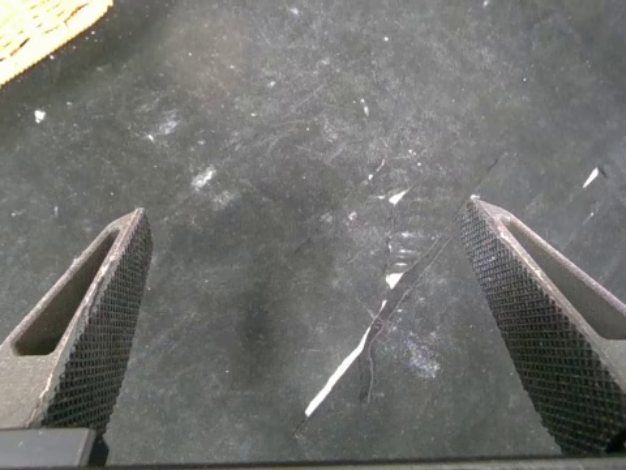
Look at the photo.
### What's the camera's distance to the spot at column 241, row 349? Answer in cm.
19.8

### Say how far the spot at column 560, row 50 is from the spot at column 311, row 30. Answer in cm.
17.8

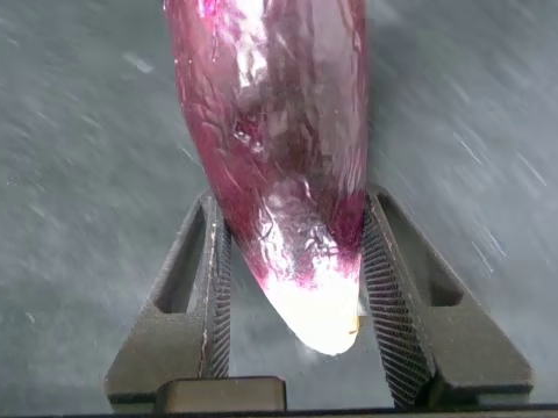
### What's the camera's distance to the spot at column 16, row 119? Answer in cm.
12.9

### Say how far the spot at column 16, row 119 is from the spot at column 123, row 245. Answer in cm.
6.6

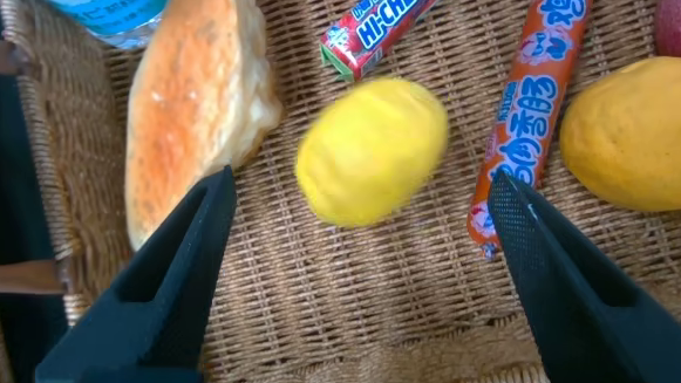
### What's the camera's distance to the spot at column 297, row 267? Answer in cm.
22.5

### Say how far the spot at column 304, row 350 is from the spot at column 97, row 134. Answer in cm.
17.1

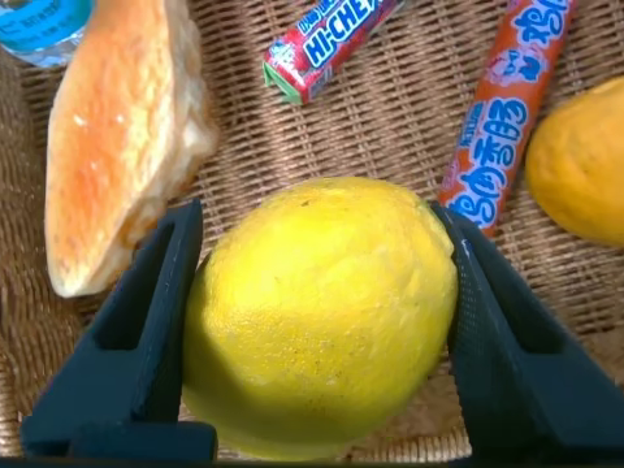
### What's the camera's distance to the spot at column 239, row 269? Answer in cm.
9.4

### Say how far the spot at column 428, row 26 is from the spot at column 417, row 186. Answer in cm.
8.5

